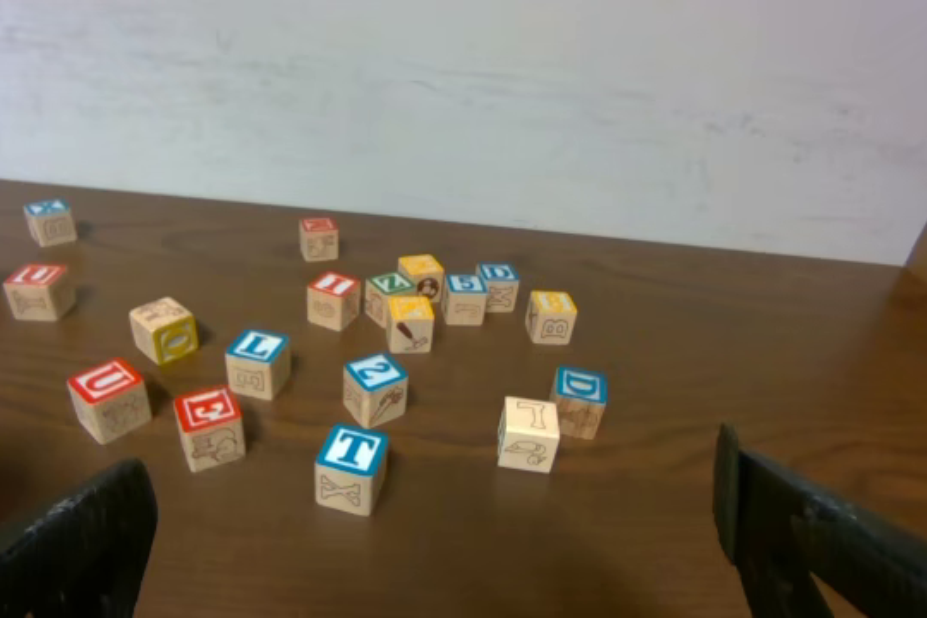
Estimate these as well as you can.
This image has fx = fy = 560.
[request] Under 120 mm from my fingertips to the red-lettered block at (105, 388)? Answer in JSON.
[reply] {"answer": false}
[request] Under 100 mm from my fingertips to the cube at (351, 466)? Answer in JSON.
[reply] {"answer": false}
